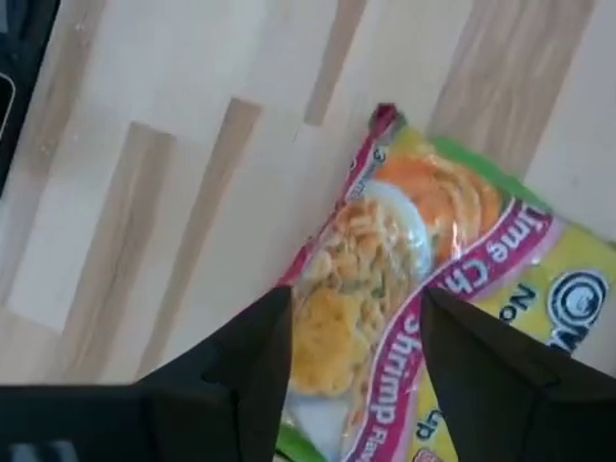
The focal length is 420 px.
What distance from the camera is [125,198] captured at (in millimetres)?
195

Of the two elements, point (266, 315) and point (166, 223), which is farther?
point (166, 223)

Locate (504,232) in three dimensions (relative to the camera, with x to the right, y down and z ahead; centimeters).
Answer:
(6.8, 0.1, 14.0)

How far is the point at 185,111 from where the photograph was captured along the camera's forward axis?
189 mm

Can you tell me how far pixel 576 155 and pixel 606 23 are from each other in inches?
2.11

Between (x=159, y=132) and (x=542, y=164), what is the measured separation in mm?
167

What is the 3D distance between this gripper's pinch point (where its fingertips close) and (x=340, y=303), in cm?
3.4

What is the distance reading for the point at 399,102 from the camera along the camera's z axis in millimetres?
174

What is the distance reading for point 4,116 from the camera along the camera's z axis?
7.49 inches

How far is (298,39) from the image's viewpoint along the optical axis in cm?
18.0

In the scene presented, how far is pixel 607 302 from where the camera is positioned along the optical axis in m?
0.164

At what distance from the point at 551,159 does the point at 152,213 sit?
17.5 centimetres

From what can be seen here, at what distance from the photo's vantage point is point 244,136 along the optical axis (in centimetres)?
18.5

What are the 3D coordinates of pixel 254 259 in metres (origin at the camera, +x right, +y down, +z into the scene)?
(-0.024, 0.013, 0.186)

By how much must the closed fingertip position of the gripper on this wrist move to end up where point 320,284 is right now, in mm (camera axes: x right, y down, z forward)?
(-10, -1, 35)

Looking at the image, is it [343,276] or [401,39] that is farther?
[401,39]

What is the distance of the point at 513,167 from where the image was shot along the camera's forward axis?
6.62 inches

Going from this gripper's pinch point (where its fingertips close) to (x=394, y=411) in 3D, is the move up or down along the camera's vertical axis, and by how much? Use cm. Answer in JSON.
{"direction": "down", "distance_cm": 4.3}

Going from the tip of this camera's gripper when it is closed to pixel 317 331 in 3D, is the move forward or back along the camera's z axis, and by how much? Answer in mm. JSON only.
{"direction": "forward", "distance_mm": 35}

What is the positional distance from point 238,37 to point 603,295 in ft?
0.583

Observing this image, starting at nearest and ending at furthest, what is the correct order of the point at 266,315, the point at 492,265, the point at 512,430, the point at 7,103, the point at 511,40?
the point at 512,430 < the point at 266,315 < the point at 492,265 < the point at 511,40 < the point at 7,103

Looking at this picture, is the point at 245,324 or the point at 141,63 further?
the point at 141,63

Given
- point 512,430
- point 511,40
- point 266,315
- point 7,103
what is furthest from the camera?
point 7,103

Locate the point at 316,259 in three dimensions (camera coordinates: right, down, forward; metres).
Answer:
(0.003, 0.010, 0.144)

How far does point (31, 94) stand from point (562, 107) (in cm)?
23.6

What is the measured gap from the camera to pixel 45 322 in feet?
0.667

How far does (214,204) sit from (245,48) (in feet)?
0.231
